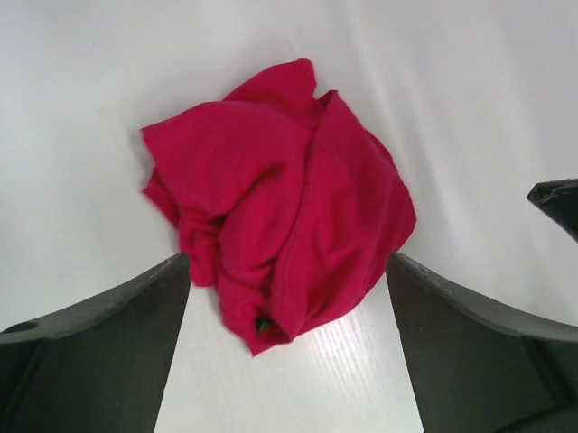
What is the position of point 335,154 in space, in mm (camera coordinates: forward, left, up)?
(300, -37, 55)

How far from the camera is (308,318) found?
32.1 centimetres

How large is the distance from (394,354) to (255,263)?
19.2 cm

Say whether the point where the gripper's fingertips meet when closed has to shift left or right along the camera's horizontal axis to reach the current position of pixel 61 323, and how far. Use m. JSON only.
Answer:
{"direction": "left", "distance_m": 0.049}

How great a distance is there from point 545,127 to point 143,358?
1.795 ft

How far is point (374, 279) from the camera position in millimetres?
346

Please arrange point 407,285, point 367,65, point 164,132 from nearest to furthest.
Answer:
point 407,285
point 164,132
point 367,65

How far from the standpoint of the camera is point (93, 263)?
0.297 metres

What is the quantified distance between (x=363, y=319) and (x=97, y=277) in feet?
0.837

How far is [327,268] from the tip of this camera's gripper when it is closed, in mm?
173

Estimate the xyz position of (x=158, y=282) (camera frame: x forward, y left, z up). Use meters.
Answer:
(0.113, 0.043, -0.020)

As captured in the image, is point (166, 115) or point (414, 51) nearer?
point (166, 115)

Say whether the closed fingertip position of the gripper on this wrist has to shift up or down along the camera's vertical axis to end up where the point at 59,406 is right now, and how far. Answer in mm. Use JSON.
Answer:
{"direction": "down", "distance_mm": 19}

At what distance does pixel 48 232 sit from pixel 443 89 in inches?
17.20

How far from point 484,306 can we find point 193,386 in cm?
29.1

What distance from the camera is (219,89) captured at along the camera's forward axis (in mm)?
340

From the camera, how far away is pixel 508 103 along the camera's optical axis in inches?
17.56

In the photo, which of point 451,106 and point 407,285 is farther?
point 451,106

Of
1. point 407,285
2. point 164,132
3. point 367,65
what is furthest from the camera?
point 367,65

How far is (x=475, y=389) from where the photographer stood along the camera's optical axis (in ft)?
0.258

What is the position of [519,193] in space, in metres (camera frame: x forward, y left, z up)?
(0.441, -0.287, 0.033)

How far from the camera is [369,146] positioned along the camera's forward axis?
1.079ft

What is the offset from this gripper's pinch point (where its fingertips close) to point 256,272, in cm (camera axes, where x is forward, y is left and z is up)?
(14.7, 2.8, -2.7)

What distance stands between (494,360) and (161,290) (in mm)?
95

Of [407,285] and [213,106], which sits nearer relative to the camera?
[407,285]

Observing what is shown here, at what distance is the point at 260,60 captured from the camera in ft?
1.164

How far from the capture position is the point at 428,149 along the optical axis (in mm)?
405
